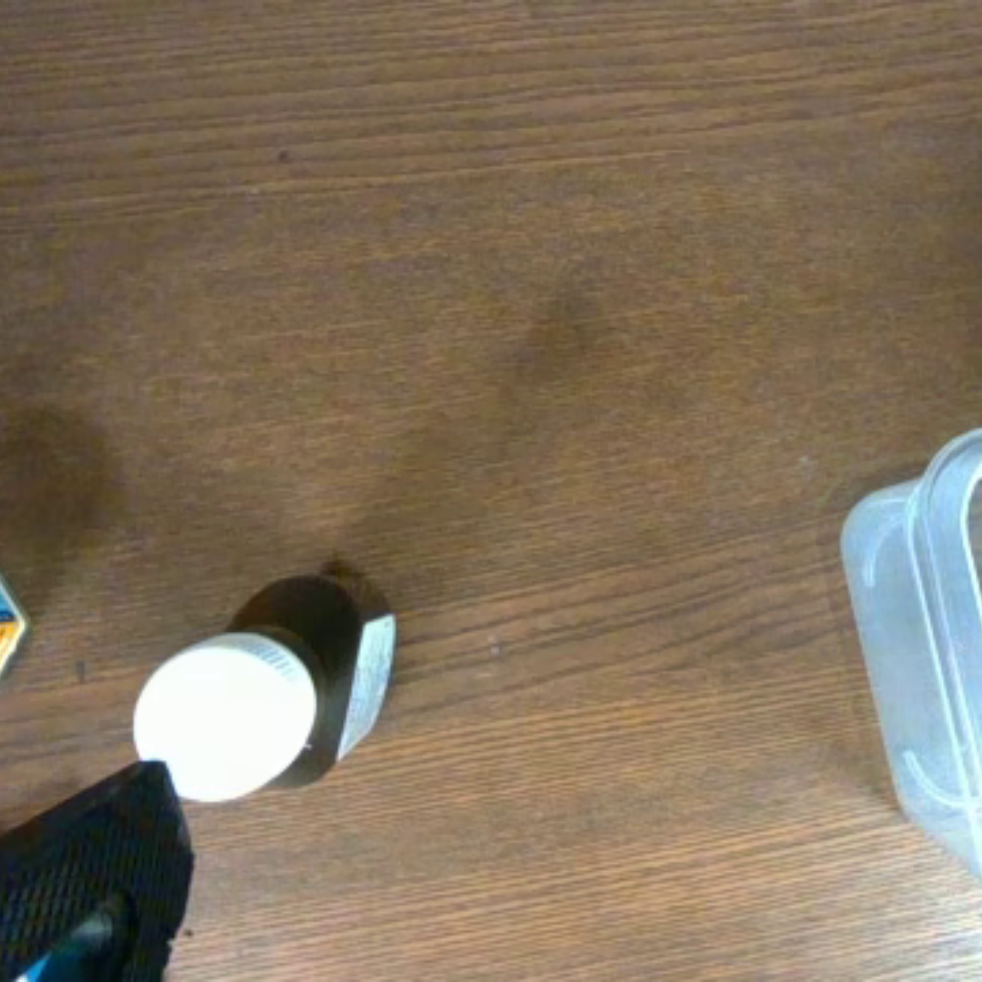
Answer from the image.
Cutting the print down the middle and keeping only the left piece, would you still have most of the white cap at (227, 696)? Yes.
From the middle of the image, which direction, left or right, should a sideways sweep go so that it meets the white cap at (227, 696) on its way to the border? Left.
